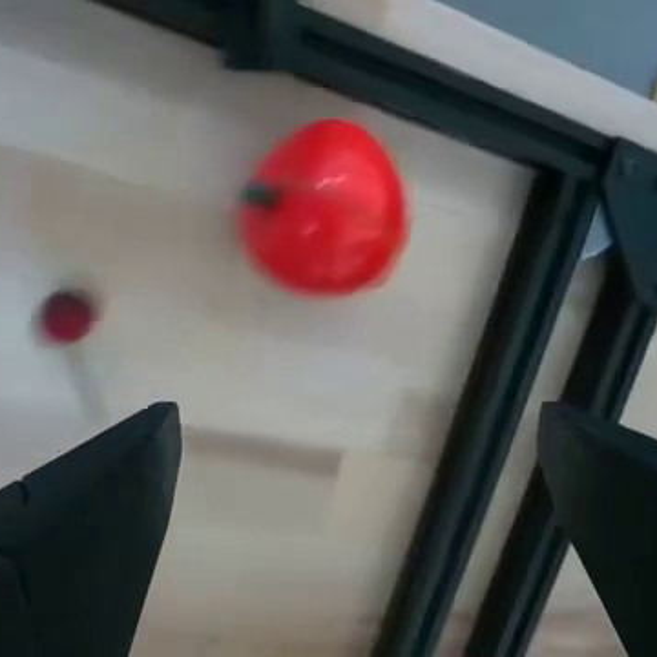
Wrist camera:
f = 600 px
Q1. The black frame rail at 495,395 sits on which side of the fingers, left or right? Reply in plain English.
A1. Measured against the claw, the black frame rail at 495,395 lies right.

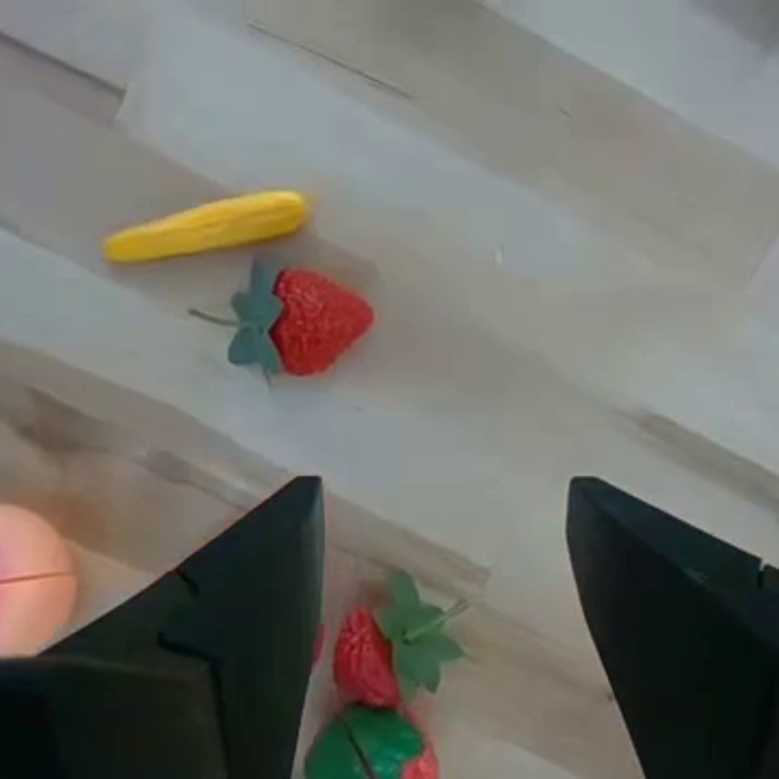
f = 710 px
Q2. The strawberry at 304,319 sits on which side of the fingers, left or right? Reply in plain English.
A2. Measured against the claw, the strawberry at 304,319 lies left.

